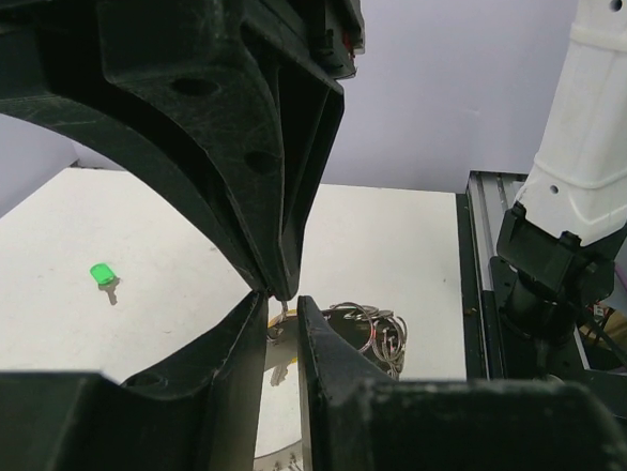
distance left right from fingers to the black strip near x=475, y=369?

Right by 17.8 cm.

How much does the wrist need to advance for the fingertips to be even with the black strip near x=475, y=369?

9.0 cm.

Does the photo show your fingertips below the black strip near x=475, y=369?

No.

